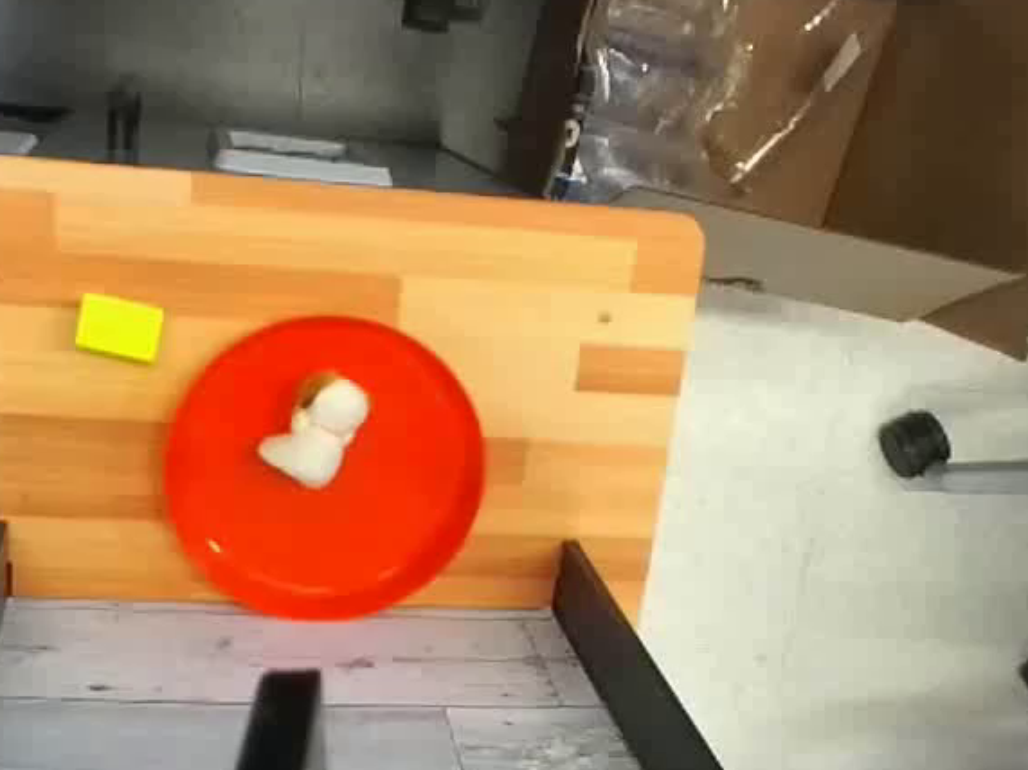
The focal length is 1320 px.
(1) What's the camera's distance to the doll? Reply in plain English.
Solution: The depth is 724 mm.
(2) To pick up the plate, how wide is it across? Reply in plain English.
Solution: Best guess: 181 mm.
(3) Distance of the plate from the lens? Reply in plain English.
Solution: Estimated at 782 mm.
